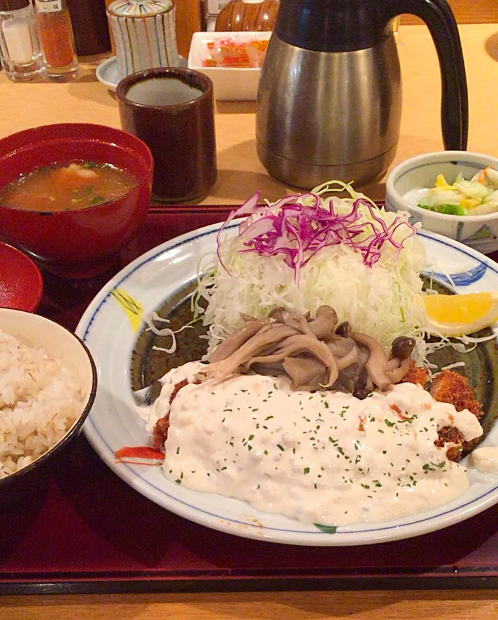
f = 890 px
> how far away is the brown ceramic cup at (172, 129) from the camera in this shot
roughly 22.5 inches
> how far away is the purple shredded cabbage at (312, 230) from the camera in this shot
roughly 20.2 inches
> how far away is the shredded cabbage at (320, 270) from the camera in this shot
roughly 19.9 inches
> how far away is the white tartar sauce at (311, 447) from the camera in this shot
roughly 16.3 inches
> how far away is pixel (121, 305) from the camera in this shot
roughly 19.5 inches
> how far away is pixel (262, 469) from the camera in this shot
roughly 16.1 inches
